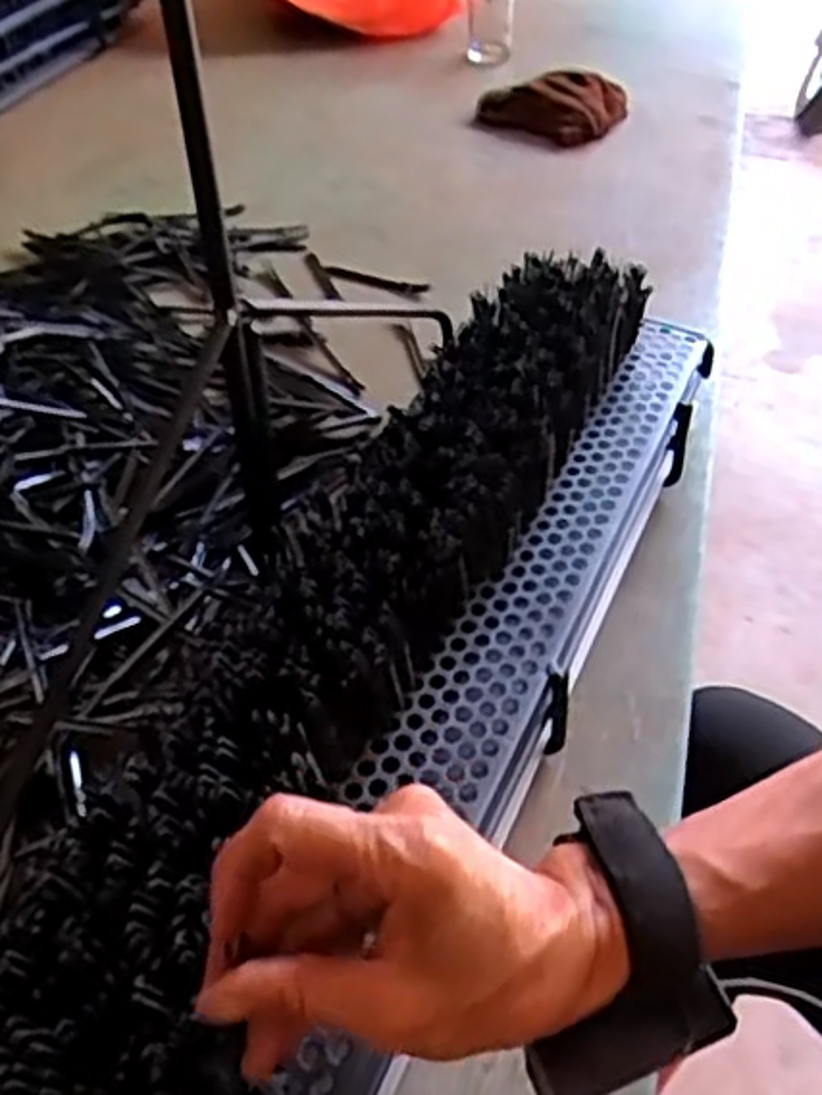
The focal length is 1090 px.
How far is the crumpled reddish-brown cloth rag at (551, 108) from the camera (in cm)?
111.7
